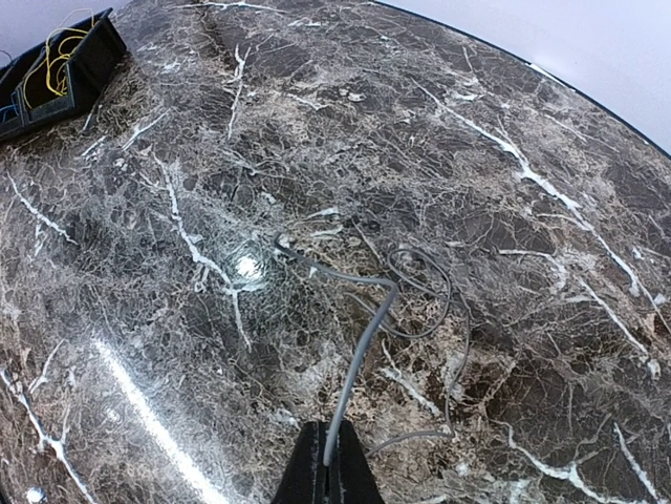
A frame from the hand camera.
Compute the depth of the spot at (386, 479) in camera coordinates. 18.9 cm
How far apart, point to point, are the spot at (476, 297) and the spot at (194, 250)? 21.4 cm
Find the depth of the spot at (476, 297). 22.7 cm
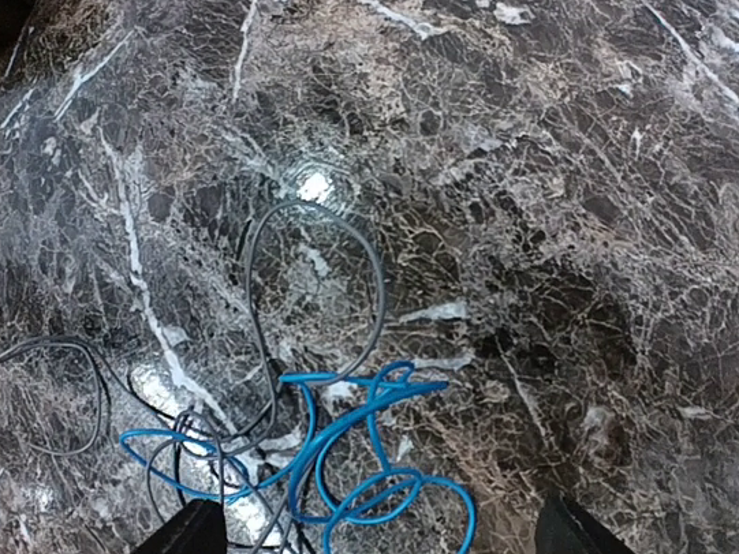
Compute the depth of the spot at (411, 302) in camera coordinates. 16.0 cm
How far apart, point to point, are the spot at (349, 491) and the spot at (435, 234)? 9.6 cm
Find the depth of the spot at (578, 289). 14.7 cm
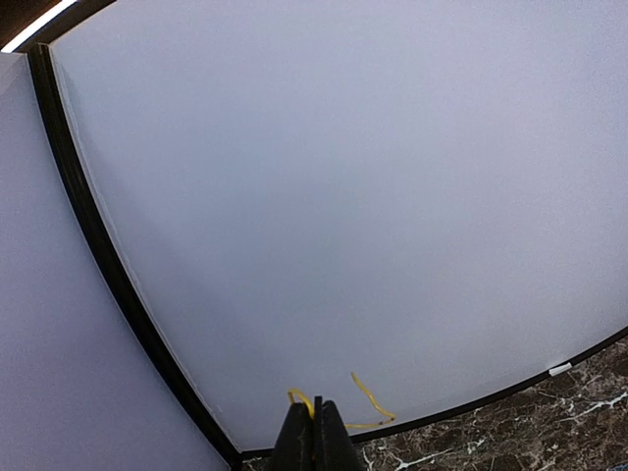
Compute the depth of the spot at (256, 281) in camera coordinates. 53.4 cm
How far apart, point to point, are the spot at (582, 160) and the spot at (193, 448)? 94.7 cm
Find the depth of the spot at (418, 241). 51.1 cm
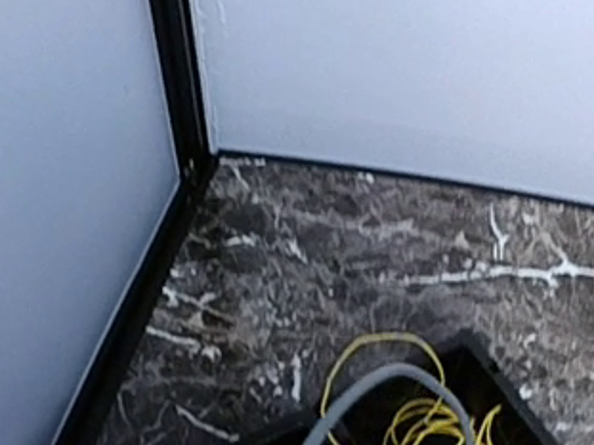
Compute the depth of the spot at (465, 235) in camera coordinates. 60.2 cm
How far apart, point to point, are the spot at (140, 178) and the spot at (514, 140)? 37.1 cm
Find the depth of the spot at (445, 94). 61.9 cm
